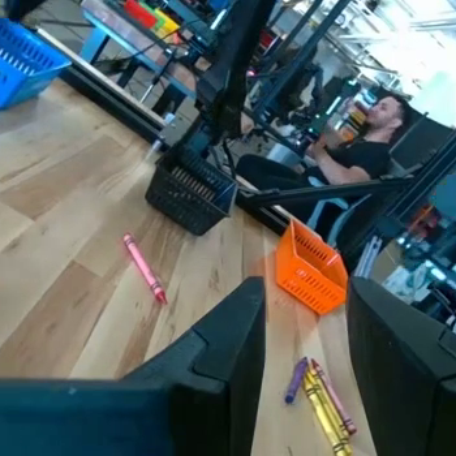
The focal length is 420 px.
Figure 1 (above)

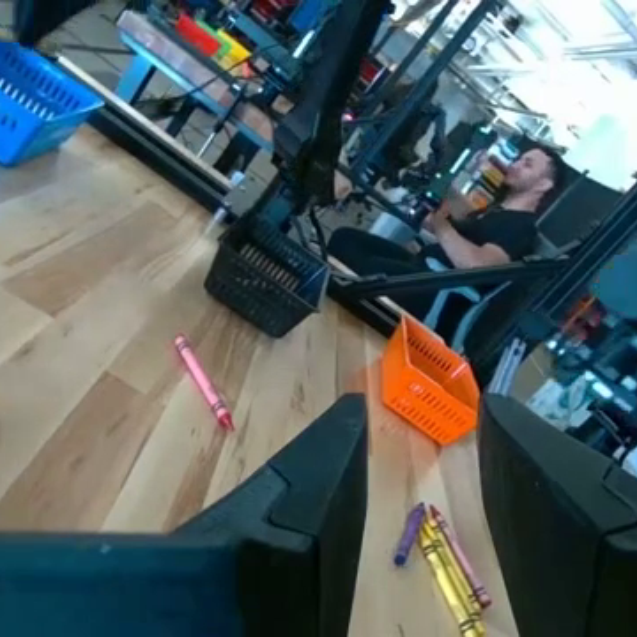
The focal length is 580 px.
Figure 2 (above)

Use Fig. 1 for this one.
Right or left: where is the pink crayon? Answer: left
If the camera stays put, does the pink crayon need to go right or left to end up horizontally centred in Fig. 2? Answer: right
